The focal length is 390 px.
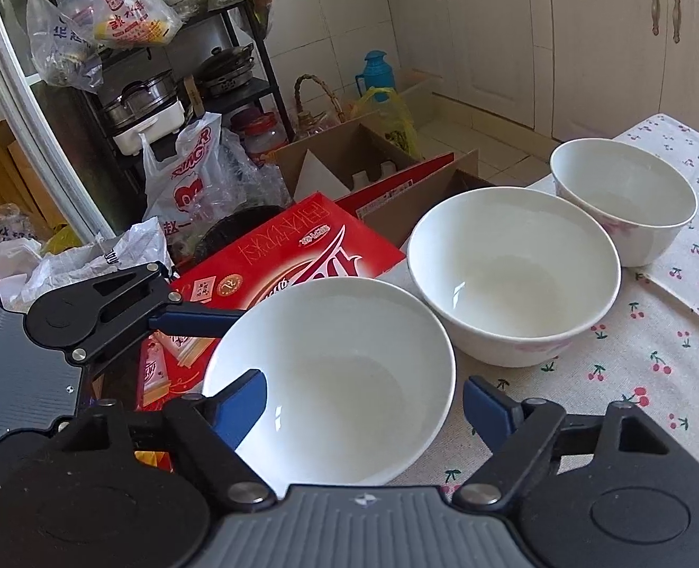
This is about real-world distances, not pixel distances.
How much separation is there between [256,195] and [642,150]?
3.075 ft

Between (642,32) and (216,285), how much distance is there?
114.6cm

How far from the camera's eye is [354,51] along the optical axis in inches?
60.38

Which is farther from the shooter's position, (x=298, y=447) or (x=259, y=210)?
(x=259, y=210)

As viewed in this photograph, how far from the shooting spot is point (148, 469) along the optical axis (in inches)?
2.31

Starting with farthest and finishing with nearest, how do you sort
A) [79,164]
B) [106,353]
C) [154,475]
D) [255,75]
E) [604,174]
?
[255,75] > [79,164] > [604,174] > [106,353] > [154,475]

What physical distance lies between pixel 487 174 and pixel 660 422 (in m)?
1.267

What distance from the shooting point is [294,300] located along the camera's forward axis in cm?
18.5

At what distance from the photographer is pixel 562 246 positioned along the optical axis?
205 millimetres

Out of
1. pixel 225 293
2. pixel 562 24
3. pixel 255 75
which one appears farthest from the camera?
pixel 255 75

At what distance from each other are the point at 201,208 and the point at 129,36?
0.552 meters

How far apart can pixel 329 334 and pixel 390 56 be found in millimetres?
1813

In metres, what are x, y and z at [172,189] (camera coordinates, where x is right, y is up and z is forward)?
(-0.516, 0.275, 1.042)

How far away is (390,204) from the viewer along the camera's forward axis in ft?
2.212

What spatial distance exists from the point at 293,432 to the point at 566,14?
4.120ft

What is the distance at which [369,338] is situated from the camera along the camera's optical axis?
178 mm

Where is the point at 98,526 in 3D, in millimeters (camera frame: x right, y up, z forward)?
(-37, -35, 41)

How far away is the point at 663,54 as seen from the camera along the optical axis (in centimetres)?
62.9

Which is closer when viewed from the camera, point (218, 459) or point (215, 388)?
point (218, 459)

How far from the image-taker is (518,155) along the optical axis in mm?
1324

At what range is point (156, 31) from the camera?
801 mm

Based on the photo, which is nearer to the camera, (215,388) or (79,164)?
(215,388)

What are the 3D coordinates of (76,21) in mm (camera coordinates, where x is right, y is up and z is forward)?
(-791, 750, 730)
